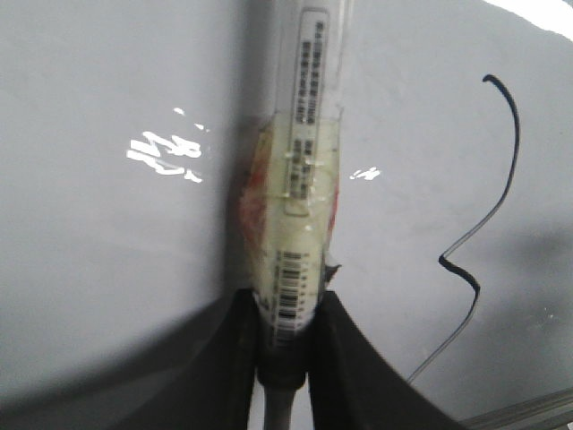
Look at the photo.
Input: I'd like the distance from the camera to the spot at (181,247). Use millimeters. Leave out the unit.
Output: 105
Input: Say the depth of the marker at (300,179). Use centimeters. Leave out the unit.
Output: 9.1
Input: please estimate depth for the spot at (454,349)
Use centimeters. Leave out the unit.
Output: 17.4
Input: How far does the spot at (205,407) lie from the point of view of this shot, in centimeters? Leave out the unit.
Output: 6.5
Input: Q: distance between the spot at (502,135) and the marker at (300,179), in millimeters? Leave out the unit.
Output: 101
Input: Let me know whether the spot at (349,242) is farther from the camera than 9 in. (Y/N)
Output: N.
